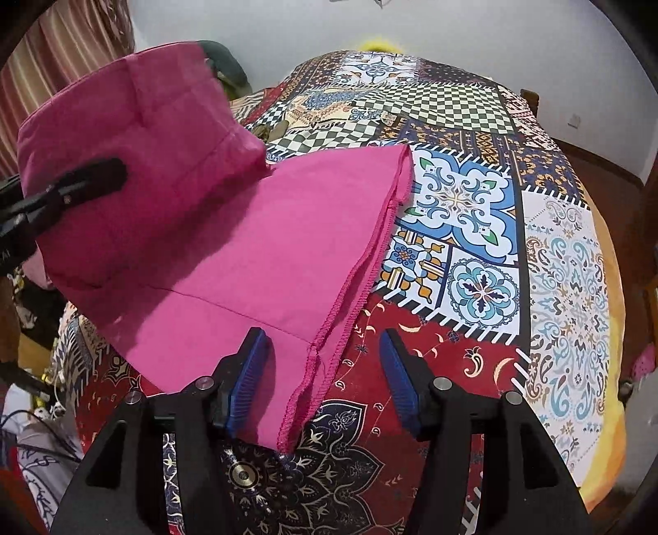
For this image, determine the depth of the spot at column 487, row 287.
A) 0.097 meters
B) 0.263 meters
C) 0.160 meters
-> C
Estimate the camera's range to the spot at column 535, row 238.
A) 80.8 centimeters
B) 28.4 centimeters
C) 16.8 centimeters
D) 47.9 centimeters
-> C
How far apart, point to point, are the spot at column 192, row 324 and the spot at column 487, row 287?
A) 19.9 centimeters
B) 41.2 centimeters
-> A
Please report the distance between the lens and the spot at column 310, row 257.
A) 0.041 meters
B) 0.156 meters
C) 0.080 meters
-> B
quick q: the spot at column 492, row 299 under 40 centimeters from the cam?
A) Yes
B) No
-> A
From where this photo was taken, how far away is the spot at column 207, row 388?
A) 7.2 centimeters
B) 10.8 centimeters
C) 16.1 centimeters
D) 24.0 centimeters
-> A
